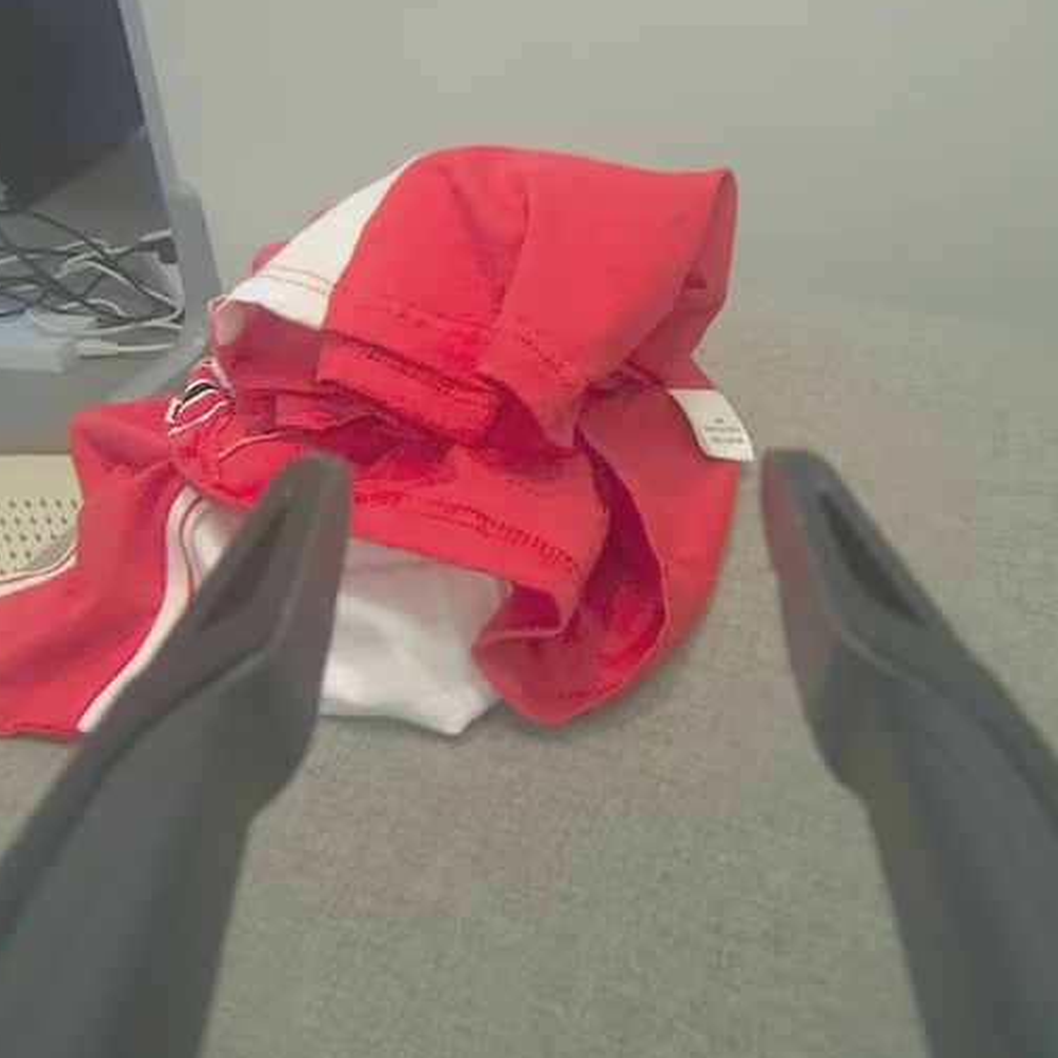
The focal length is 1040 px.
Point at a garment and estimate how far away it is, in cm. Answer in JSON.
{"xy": [455, 337], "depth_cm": 28.9}
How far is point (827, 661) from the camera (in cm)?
8.4
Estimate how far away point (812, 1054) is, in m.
0.204
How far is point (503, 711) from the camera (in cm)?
27.7
